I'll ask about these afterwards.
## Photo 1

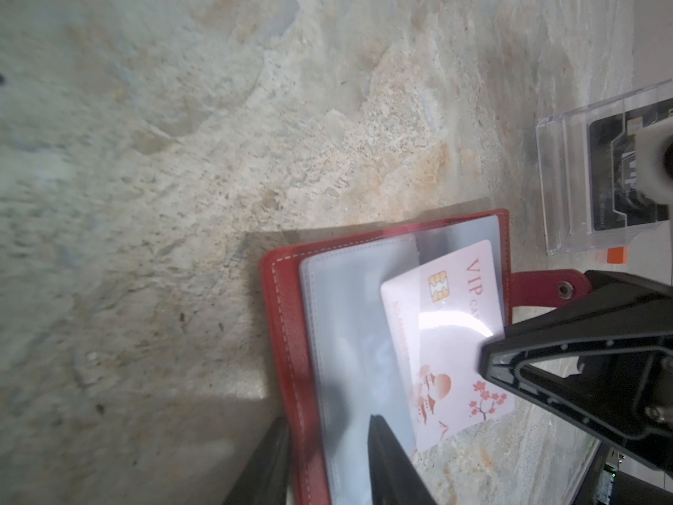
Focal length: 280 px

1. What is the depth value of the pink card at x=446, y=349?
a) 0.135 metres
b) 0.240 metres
a
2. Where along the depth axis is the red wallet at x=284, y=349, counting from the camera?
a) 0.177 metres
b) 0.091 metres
b
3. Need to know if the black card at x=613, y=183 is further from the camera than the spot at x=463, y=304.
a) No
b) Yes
b
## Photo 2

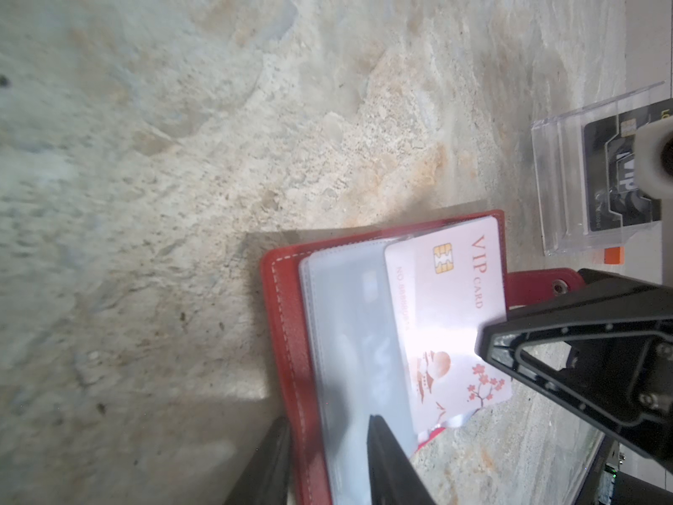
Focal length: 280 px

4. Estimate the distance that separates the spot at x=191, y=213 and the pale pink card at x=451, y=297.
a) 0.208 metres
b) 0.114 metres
b
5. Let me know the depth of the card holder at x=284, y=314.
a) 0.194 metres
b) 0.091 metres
b
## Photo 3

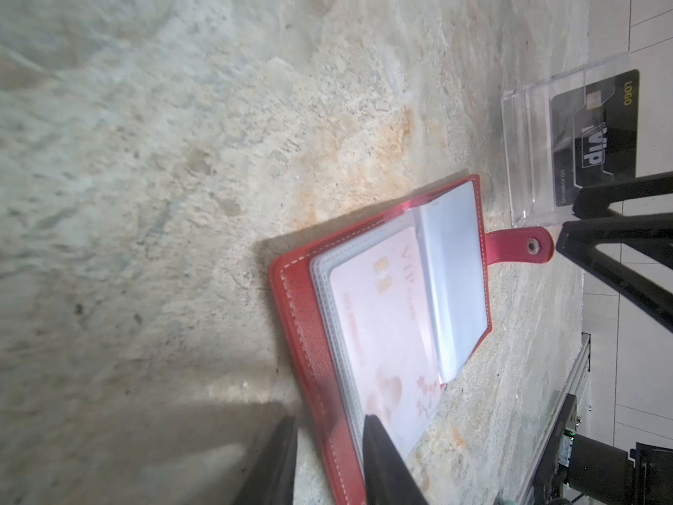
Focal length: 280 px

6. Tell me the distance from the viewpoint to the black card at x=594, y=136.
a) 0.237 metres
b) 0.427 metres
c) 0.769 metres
a
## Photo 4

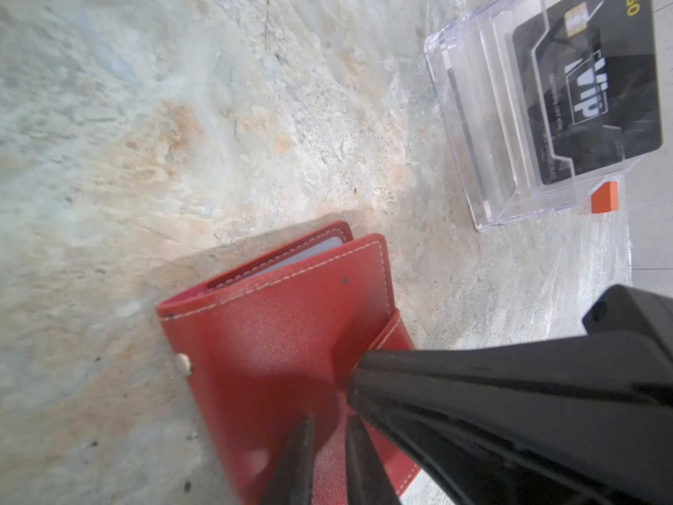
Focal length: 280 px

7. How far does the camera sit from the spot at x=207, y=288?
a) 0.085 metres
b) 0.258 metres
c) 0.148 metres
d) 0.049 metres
a
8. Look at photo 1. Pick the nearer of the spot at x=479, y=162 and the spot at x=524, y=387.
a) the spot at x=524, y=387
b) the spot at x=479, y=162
a
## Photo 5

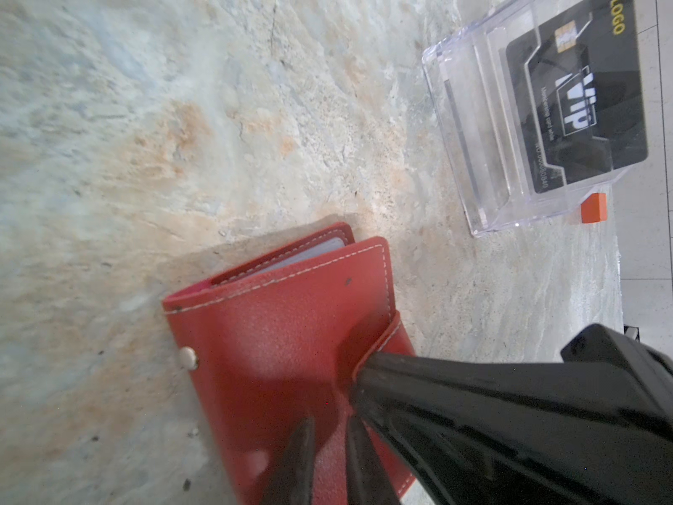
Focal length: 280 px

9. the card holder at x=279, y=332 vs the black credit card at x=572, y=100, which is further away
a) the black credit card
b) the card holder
a
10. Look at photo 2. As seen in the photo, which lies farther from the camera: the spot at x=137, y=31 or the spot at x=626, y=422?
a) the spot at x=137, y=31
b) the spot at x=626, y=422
b
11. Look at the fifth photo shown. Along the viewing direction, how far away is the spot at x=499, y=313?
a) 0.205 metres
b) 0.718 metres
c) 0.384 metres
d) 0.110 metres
a
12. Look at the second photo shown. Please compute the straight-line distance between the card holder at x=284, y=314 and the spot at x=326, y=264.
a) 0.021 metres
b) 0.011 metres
a
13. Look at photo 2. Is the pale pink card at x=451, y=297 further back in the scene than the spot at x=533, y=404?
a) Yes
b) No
b
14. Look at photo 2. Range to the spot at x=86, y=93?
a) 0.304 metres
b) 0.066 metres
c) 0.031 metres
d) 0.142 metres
b
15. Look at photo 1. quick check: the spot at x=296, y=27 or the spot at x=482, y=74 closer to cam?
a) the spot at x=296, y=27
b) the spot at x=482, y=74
a
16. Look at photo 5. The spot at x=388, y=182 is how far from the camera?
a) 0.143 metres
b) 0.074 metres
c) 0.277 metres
a
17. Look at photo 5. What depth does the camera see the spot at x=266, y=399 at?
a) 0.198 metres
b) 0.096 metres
b
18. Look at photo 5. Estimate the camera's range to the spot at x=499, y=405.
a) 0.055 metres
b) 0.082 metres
b
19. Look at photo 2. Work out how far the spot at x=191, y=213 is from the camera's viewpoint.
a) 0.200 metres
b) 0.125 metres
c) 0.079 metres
c
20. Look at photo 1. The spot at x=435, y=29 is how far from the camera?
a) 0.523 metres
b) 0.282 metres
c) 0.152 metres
c
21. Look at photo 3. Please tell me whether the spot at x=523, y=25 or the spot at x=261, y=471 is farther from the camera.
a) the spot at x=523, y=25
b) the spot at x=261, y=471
a
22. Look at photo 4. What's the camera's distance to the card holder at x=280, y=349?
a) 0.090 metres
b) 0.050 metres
a
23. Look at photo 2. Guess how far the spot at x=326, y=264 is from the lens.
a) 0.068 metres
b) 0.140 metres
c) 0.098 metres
c
